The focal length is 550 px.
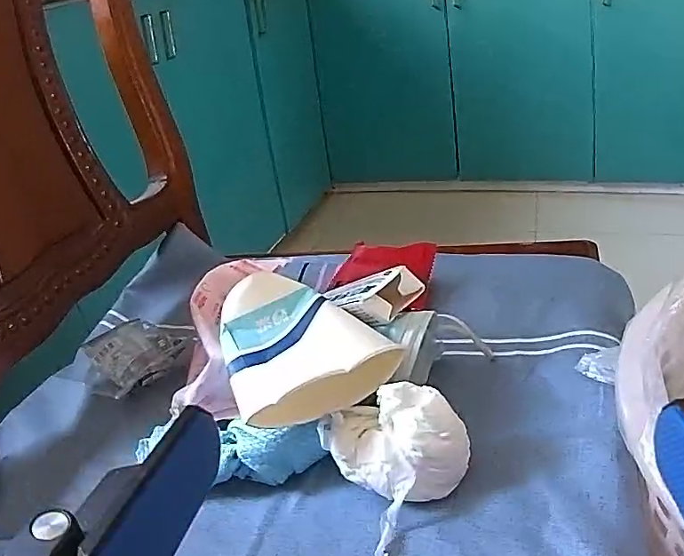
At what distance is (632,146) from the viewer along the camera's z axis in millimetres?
1397

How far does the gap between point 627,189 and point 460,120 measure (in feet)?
1.823

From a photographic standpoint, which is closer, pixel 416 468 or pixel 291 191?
pixel 416 468

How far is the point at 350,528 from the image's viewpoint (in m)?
0.254

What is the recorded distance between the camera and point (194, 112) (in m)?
1.072

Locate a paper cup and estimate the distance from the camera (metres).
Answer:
[307, 360], 0.273 metres

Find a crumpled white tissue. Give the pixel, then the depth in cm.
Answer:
(405, 444), 24.3 cm

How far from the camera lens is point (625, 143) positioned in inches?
55.17

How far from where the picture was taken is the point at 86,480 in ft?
1.026

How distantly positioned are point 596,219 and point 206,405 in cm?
134.0

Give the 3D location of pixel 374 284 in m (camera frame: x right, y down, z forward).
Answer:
(0.019, 0.004, 0.315)

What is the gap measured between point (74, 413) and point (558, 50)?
1445 millimetres

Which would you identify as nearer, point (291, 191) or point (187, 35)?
point (187, 35)

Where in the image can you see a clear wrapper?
[130, 360]

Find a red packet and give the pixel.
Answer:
[387, 262]

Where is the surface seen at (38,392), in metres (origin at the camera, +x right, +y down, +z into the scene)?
(-0.261, 0.096, 0.406)

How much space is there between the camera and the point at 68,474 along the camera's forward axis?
318 millimetres

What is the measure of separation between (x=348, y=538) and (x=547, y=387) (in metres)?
0.148

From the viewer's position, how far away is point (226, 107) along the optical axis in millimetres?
1179

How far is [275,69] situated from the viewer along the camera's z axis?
136.8 cm

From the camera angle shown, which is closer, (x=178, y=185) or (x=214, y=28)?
(x=178, y=185)
